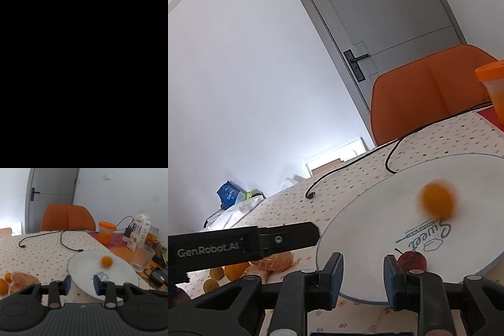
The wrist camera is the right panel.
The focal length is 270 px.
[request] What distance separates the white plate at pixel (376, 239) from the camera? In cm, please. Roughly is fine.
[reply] 28 cm.
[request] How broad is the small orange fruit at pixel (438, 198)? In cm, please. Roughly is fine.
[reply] 4 cm.
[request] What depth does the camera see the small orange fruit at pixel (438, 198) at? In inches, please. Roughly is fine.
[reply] 10 in.
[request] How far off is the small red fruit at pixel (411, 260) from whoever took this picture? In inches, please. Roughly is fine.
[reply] 8 in.
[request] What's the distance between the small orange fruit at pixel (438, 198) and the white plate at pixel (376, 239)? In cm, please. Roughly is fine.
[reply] 8 cm.
